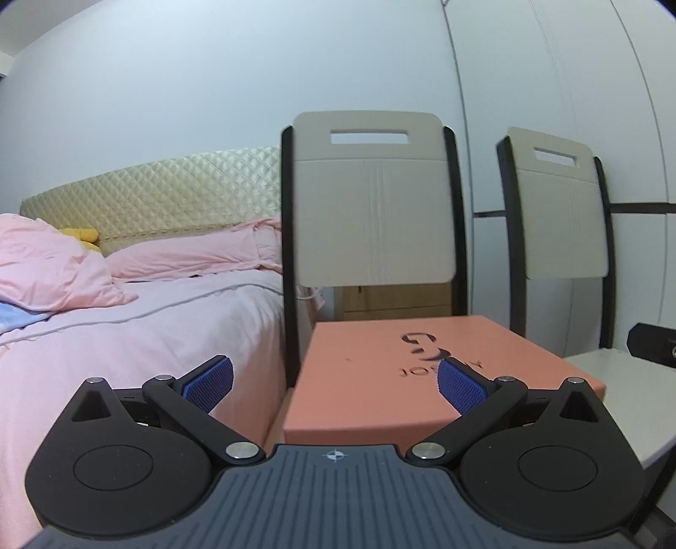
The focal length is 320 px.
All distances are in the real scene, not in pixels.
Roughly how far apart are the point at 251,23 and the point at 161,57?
0.52 m

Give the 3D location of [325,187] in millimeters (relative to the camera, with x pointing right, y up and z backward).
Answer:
(-17, 172, -546)

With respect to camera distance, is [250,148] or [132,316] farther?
[250,148]

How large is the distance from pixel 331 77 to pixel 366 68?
18.4 centimetres

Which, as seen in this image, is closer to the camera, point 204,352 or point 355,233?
point 204,352

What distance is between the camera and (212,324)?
0.37 metres

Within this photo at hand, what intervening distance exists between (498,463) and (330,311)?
1113 mm

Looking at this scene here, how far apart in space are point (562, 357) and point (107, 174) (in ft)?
6.60

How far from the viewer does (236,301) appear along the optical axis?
0.50m

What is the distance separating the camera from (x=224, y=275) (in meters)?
0.73

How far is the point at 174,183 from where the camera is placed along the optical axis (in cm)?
120.5

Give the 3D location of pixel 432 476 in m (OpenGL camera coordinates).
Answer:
(0.019, -0.037, -0.051)

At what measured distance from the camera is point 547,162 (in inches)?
21.48

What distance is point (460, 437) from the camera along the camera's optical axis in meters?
0.06

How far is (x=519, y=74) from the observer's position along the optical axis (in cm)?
82.8

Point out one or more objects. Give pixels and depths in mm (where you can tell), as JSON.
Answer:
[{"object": "salmon-pink flat box", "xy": [380, 372], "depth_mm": 316}, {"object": "white tabletop", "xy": [612, 397]}]

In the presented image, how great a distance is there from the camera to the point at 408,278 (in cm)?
55.3

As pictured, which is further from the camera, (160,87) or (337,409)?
(160,87)
